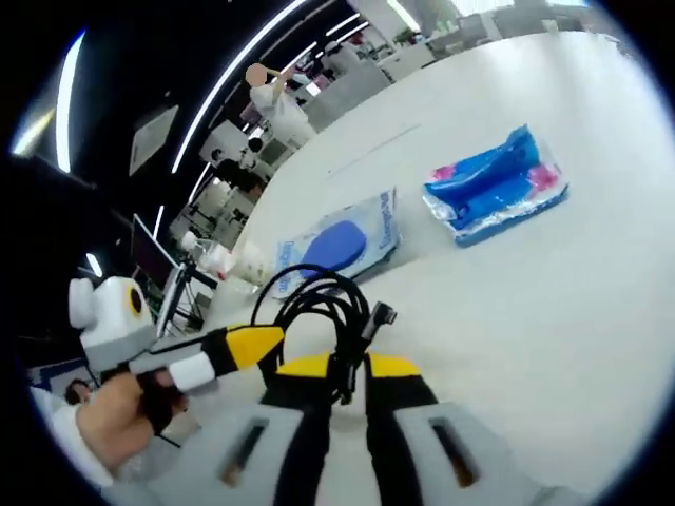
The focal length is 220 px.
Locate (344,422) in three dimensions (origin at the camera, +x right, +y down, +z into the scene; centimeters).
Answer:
(-0.3, 14.4, 15.2)

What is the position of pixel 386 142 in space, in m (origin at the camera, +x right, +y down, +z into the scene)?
(0.079, -0.228, 0.397)

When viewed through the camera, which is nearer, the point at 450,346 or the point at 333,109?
the point at 450,346

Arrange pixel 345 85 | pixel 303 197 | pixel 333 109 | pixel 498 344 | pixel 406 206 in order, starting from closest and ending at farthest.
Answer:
pixel 498 344 < pixel 406 206 < pixel 303 197 < pixel 345 85 < pixel 333 109

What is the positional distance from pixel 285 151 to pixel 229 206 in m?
2.244

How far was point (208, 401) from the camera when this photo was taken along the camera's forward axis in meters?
0.322

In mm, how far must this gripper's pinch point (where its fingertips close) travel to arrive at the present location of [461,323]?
75

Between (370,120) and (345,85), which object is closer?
(370,120)

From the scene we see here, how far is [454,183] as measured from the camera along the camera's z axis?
0.182m

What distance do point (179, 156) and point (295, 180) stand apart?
5068 millimetres

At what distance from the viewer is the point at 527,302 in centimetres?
11.4

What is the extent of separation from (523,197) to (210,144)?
614.1 centimetres

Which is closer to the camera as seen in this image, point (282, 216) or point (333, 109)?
point (282, 216)

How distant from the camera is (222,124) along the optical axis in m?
4.222

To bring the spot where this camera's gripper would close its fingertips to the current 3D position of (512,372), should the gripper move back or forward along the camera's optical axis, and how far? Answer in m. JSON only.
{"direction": "back", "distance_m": 0.030}

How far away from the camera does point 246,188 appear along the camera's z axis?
3.310 m

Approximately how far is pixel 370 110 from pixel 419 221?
0.617 meters

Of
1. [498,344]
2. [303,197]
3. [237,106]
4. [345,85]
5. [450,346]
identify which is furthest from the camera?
[237,106]

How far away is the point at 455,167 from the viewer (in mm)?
220

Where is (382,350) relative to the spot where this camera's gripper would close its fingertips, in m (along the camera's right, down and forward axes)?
(0.019, 0.025, 0.048)

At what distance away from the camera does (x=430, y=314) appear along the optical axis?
16.4 centimetres

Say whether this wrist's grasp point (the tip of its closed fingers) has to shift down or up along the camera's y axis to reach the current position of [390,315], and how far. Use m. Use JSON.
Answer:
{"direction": "up", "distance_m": 0.023}

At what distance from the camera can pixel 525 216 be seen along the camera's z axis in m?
0.143

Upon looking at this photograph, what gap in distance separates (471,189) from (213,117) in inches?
243.98

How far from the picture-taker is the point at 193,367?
4.04 inches

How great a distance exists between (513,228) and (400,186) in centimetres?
17.0

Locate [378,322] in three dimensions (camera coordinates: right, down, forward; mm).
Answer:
(17, 36, 116)
